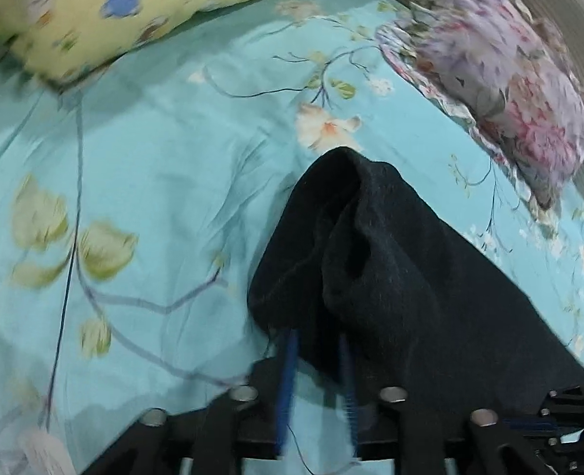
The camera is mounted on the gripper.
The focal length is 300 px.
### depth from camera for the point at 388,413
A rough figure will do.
approximately 0.06 meters

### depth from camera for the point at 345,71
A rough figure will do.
approximately 0.30 meters

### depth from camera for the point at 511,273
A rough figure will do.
approximately 0.30 meters

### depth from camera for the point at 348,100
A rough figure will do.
approximately 0.28 meters

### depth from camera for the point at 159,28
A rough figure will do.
approximately 0.19 meters

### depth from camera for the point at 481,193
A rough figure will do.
approximately 0.33 meters

